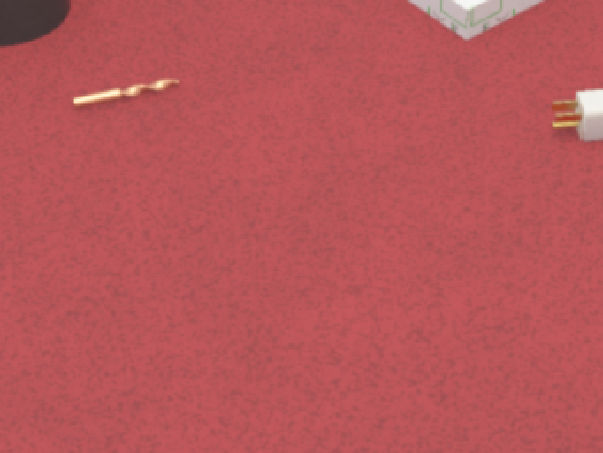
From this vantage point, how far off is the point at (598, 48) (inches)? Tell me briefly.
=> Maybe 43.5in.
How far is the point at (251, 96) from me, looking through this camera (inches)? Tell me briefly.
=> That's 42.6in.
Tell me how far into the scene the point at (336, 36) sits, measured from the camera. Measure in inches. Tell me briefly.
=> About 44.4in.
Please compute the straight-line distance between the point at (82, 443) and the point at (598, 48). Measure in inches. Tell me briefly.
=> Looks like 18.5in.
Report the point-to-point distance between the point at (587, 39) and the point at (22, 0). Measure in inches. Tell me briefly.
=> The distance is about 15.7in.
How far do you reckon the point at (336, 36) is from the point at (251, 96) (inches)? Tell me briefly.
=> My estimate is 3.5in.
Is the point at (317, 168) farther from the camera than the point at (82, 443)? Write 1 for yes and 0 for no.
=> 1
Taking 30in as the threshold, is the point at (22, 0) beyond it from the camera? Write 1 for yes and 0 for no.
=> 1
